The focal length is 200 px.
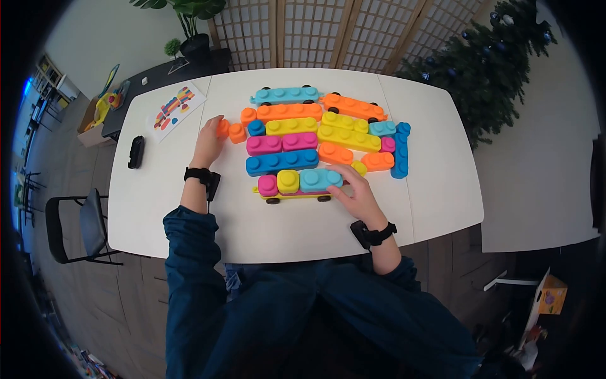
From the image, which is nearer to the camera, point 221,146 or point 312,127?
point 221,146

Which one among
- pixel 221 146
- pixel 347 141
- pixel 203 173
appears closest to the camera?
pixel 203 173

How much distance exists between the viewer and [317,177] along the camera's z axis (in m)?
0.386

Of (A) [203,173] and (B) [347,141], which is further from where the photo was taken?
(B) [347,141]

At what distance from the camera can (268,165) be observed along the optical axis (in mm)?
449

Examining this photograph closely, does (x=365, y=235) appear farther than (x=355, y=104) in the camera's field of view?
No

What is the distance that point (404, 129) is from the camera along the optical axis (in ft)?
1.681

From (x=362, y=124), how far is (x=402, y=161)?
15.0 cm

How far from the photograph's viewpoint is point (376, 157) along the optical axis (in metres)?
0.481

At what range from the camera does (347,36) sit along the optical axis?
0.906 metres

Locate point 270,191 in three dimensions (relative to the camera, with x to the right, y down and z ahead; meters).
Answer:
(-0.080, 0.016, 0.409)

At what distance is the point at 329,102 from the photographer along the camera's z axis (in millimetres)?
517

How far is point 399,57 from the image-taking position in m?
1.031

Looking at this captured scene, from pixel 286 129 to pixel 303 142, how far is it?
0.056 m

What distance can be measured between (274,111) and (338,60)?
0.939 meters

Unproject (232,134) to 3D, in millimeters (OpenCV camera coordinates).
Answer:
(-198, -128, 468)

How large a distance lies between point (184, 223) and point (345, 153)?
389mm

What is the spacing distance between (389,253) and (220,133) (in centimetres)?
48.6

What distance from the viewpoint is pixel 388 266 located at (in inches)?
14.30

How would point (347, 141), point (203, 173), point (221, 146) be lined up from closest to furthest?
1. point (203, 173)
2. point (221, 146)
3. point (347, 141)

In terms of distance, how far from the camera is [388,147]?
50.0 cm

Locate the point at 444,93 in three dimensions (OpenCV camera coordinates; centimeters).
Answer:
(59.3, -39.1, 62.1)

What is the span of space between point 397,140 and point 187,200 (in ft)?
1.795
